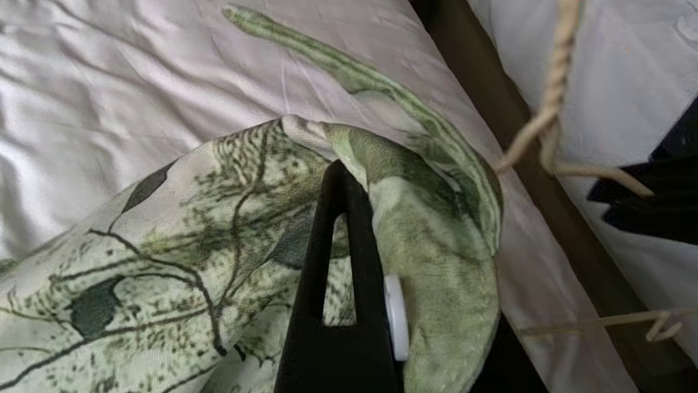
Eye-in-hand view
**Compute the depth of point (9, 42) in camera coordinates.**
Looks like 39.0 centimetres.

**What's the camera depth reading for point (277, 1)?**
The depth is 52.5 centimetres.

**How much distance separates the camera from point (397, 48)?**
Estimated at 55.6 centimetres.

